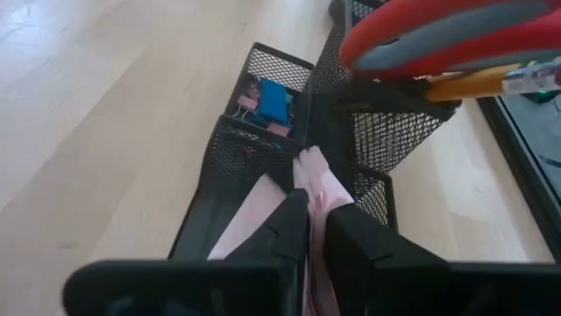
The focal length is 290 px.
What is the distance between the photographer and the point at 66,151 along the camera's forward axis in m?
0.163

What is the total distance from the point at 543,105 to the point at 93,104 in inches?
127.95

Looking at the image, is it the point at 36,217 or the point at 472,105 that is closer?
the point at 36,217

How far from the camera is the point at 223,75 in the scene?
250mm

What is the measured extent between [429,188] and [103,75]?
0.887 ft

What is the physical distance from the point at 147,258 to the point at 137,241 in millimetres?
10

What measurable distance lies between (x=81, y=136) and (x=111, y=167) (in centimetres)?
3.1

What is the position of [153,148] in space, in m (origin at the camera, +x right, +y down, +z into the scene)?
(-0.079, -0.005, 0.181)

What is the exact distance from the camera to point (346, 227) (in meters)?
0.074

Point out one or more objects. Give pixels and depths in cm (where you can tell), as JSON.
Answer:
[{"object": "mesh wall", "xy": [254, 150]}, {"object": "blue eraser", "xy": [273, 100], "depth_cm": 22.1}]

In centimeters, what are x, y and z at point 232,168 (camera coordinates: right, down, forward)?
(-2.8, 0.7, 17.6)

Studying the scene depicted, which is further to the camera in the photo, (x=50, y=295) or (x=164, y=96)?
(x=164, y=96)

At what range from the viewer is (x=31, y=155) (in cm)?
15.6

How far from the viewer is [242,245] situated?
6.2 centimetres

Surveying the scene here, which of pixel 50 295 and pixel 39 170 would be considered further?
pixel 39 170

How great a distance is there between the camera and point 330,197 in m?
0.094

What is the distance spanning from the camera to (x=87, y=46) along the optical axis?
0.727 ft

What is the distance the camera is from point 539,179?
27.3cm
